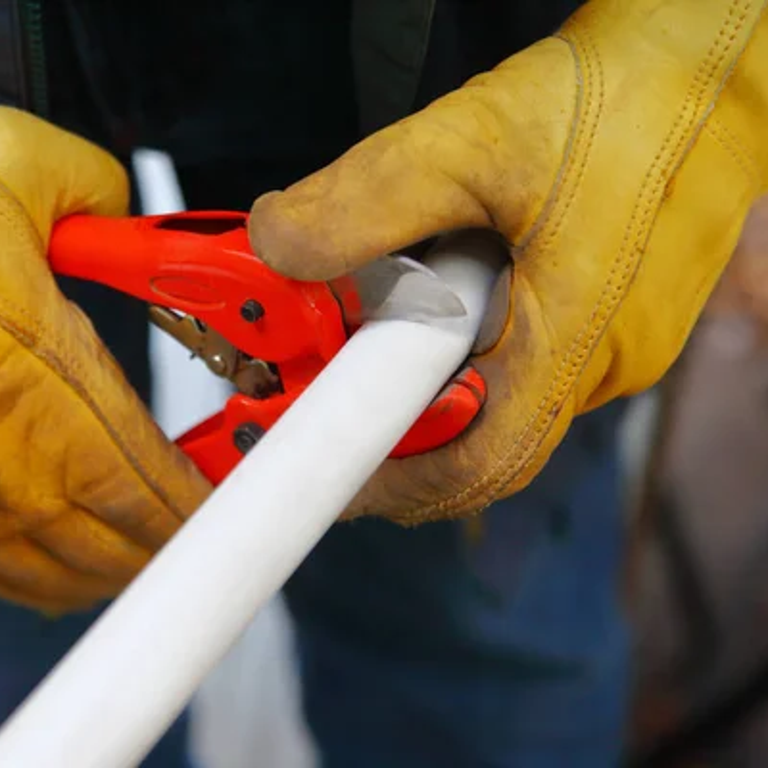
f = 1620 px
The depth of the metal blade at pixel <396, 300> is 407 mm.
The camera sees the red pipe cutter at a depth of 431 mm.
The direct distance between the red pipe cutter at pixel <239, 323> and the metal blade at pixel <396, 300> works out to 47 mm.
